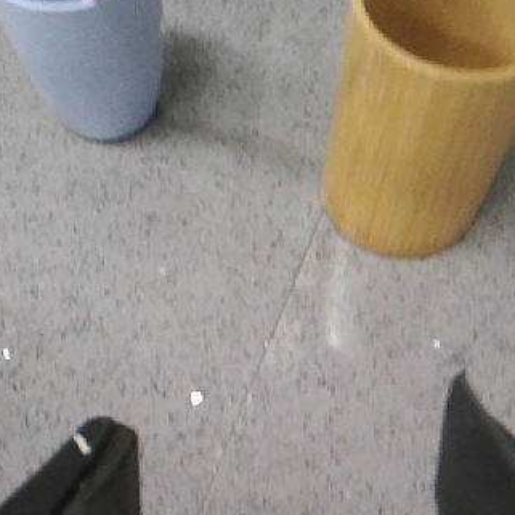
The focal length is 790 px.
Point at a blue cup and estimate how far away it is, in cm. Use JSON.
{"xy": [90, 53], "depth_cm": 34.8}
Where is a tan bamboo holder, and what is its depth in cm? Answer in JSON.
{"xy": [458, 15], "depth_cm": 34.4}
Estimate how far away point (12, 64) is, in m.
0.450
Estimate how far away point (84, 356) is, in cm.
36.1
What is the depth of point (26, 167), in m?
0.414
